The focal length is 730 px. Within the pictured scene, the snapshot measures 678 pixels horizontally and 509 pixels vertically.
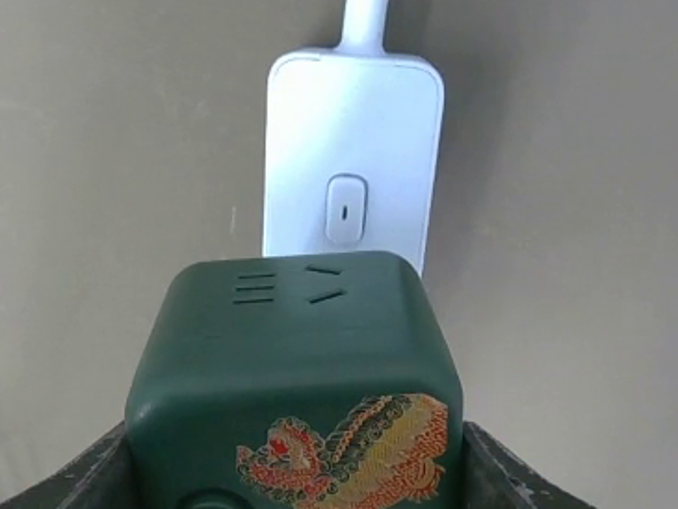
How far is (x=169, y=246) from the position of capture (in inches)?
9.16

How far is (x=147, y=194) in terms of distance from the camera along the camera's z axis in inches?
8.94

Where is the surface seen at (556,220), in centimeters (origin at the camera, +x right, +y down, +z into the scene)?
(6.4, -1.0, 21.9)

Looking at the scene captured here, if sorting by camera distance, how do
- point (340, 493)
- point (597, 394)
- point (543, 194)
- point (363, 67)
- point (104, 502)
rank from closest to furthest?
point (104, 502)
point (340, 493)
point (363, 67)
point (543, 194)
point (597, 394)

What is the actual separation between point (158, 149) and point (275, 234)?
0.052m

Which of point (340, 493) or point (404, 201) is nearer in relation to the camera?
point (340, 493)

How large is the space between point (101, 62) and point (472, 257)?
0.405 ft

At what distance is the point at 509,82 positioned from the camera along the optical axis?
20.6 cm

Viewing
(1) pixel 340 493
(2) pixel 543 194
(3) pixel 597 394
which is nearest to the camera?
(1) pixel 340 493

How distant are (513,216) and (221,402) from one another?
132mm

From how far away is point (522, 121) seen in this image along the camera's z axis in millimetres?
210

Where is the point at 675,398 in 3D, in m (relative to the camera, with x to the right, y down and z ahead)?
(0.110, 0.047, 0.236)

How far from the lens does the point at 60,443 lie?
0.265m

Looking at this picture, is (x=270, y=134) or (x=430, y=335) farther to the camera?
(x=270, y=134)

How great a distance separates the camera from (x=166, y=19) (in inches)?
8.21

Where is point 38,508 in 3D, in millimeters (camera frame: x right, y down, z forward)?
(-40, 33, 91)

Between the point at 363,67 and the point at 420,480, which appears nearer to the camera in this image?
the point at 420,480

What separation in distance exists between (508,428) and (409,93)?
12.4 cm

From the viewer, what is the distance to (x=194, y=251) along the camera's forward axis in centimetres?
23.3

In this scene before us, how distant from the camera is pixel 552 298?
228 mm

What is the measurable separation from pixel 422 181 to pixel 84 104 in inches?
4.10

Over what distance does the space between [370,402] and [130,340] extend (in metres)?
0.152

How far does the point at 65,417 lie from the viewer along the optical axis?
0.260m
